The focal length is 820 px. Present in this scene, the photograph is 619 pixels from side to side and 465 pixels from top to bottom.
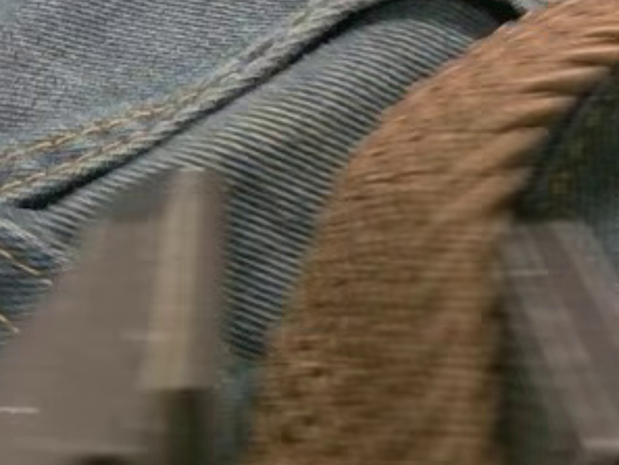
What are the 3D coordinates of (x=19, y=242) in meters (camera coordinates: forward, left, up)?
(0.095, 0.034, -0.001)

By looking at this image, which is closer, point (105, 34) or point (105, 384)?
point (105, 384)

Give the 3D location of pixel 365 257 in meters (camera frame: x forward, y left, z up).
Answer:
(0.082, -0.005, -0.002)

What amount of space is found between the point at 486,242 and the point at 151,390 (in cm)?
3.2

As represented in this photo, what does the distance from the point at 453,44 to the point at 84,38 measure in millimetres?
57

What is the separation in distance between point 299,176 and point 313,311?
0.021m

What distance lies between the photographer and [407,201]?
8.0 centimetres

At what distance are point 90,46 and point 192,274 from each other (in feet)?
0.222

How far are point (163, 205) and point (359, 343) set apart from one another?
0.023m

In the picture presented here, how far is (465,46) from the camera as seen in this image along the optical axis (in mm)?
105

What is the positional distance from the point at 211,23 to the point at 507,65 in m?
0.055

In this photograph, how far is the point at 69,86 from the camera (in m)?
0.121

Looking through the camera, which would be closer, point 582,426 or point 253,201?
point 582,426

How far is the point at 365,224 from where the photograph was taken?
8.3 centimetres

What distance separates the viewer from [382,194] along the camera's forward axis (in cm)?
8.3

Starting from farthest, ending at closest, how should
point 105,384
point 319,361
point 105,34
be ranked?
point 105,34 > point 319,361 > point 105,384

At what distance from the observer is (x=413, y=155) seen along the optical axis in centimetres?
8.3

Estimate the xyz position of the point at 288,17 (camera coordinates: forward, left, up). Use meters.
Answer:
(0.121, 0.003, 0.032)

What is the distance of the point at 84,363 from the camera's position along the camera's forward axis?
63 mm

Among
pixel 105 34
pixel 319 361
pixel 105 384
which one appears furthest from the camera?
pixel 105 34

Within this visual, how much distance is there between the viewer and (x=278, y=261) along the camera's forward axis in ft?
0.321

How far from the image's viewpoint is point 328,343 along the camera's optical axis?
83 millimetres

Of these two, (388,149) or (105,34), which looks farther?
(105,34)
